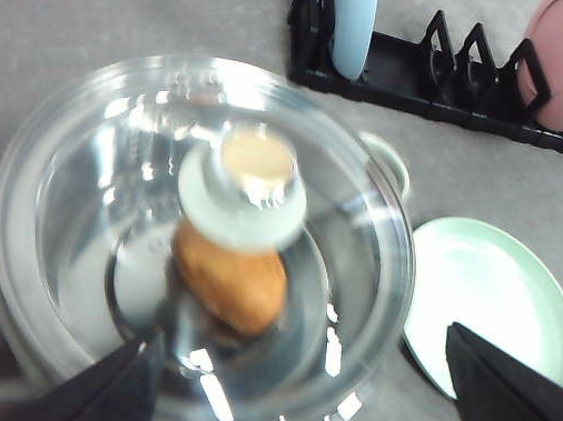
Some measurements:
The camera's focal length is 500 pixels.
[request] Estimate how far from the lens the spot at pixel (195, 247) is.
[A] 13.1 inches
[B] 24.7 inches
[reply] [A] 13.1 inches
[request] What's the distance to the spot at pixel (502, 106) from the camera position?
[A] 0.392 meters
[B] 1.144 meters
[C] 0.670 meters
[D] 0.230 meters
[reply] [C] 0.670 meters
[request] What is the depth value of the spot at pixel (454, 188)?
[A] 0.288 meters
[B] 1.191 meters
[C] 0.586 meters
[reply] [C] 0.586 meters
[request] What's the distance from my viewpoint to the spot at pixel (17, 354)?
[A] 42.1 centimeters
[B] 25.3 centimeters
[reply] [B] 25.3 centimeters
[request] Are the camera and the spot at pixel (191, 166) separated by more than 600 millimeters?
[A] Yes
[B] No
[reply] [B] No
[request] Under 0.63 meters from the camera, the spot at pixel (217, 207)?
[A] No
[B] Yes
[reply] [B] Yes
